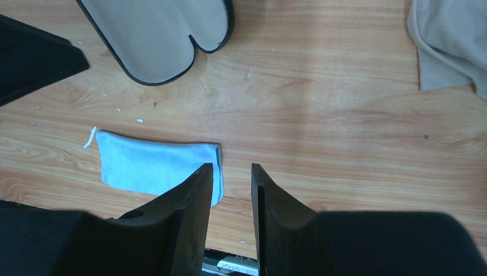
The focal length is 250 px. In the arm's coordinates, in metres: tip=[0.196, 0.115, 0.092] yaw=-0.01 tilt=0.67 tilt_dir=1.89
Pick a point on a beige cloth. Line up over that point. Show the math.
Beige cloth: at (447, 22)
Spot straight below the gripper: (257, 138)
Offset right in the picture ≈ 0.121 m
Offset up in the picture ≈ 0.086 m
Picture right, in the arm's axes = (cos(yaw), sin(yaw)) = (cos(-0.01), sin(-0.01)) = (1.000, -0.010)
Picture up, in the arm's axes = (-sin(yaw), cos(yaw)) = (0.010, 1.000)
Move = offset right * picture right + offset up * picture up = 0.121 * (1.000, -0.010) + 0.086 * (0.010, 1.000) = (0.122, 0.085) m
New position = tip + move = (0.196, 0.115) + (0.122, 0.085) = (0.318, 0.200) m
Length of the move = sqrt(0.122^2 + 0.085^2) = 0.149 m
Lined up to begin with (within 0.02 m)? 0.149 >= 0.02, so no
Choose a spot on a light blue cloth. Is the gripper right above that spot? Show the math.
Light blue cloth: at (146, 167)
Spot straight below the gripper: (257, 138)
Offset right in the picture ≈ -0.120 m
Offset up in the picture ≈ -0.039 m
Picture right, in the arm's axes = (cos(yaw), sin(yaw)) = (cos(-0.01), sin(-0.01)) = (1.000, -0.010)
Picture up, in the arm's axes = (-sin(yaw), cos(yaw)) = (0.010, 1.000)
Move = offset right * picture right + offset up * picture up = -0.120 * (1.000, -0.010) + (-0.039) * (0.010, 1.000) = (-0.120, -0.038) m
New position = tip + move = (0.196, 0.115) + (-0.120, -0.038) = (0.076, 0.077) m
Length of the move = sqrt((-0.120)^2 + (-0.038)^2) = 0.126 m
Lined up (within 0.02 m)? 0.126 >= 0.02, so no
